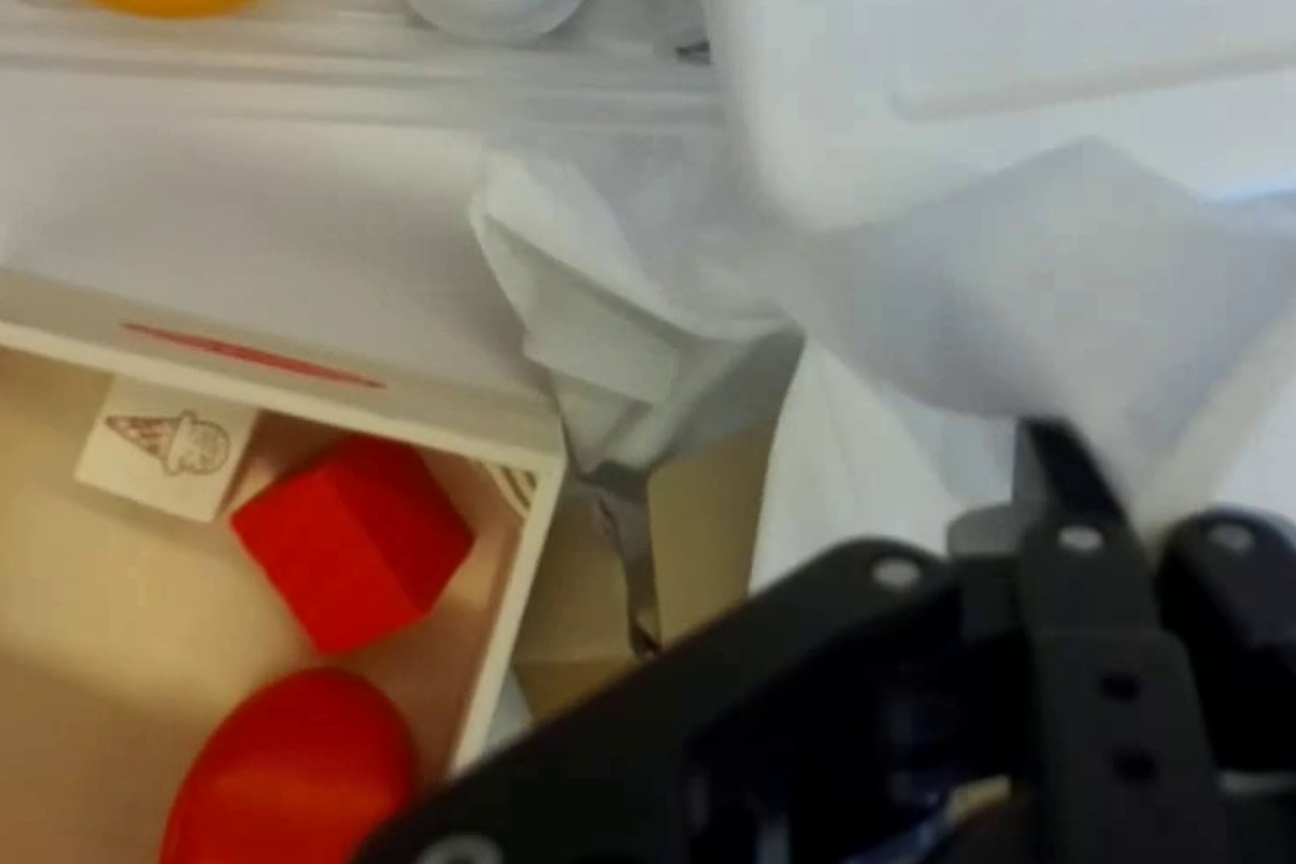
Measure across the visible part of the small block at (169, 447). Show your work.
True span ≈ 3.1 cm
Edge pixels: (96, 422), (236, 471)
Span in pixels = √((236 − 96)² + (471 − 422)²) = 148 px
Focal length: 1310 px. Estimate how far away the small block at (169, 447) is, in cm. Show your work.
Depth = focal length × true span / span in pixels = 1310 × 3.1 / 148 = 27.4 cm
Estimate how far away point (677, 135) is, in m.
0.332
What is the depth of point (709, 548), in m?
0.276
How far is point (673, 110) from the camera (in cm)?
33.2
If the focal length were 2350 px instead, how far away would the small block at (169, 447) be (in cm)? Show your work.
Depth = focal length × true span / span in pixels = 2350 × 3.1 / 148 = 49.2 cm
